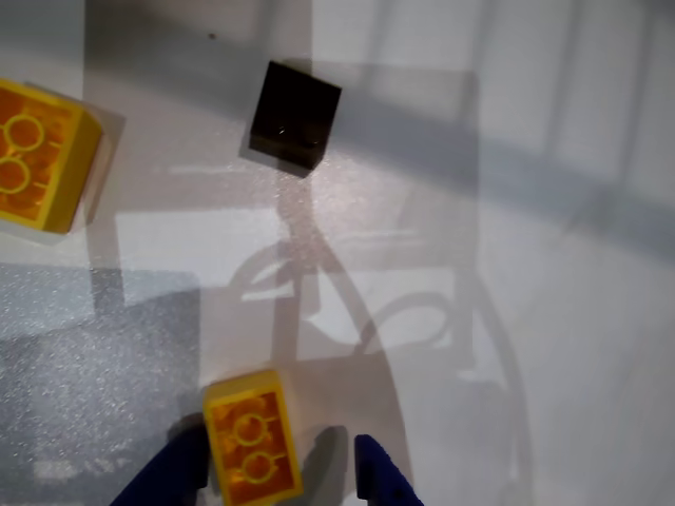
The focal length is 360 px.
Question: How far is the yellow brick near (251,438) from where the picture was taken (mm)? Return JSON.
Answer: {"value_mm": 87}

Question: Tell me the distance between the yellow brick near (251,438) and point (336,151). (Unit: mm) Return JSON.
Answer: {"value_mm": 76}

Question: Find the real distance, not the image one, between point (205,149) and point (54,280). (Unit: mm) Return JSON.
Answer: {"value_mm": 48}

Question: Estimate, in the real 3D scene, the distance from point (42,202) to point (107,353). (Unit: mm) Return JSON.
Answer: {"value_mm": 38}

